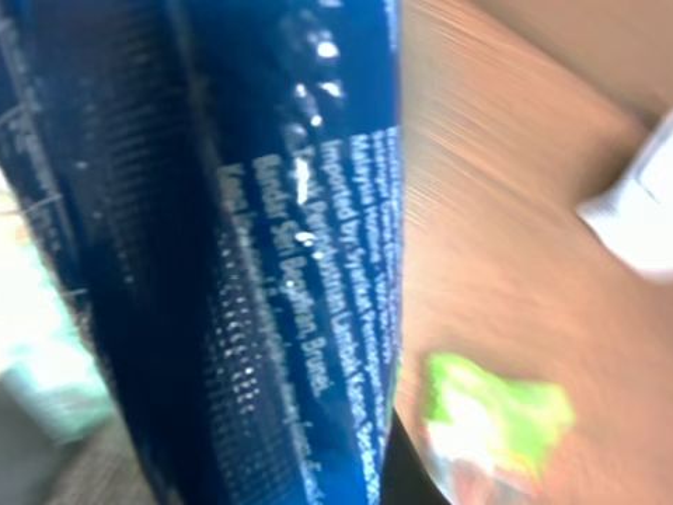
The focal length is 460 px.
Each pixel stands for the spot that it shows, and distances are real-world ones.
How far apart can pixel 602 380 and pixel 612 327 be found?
60 millimetres

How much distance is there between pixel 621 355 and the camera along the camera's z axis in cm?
52.1

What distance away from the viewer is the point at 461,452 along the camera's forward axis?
1.489 feet

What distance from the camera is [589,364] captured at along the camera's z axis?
0.508 meters

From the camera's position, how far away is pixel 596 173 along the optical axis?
53.5cm

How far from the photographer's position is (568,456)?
0.489m

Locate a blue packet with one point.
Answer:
(265, 253)

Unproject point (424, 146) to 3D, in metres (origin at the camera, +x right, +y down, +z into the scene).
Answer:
(0.089, -0.109, 0.472)

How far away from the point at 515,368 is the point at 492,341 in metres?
0.038

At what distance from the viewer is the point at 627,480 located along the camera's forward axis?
1.668 feet

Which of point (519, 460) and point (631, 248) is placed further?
point (631, 248)

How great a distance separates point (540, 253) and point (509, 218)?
0.052m

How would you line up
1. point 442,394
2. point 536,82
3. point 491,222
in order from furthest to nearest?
point 536,82 → point 491,222 → point 442,394

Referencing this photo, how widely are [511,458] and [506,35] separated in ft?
1.488

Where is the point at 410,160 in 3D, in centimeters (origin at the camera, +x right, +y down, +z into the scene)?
(7.4, -9.3, 46.6)

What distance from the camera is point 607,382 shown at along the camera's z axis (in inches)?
20.19

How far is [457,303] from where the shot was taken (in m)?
0.467

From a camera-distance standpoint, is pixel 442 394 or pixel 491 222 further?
pixel 491 222
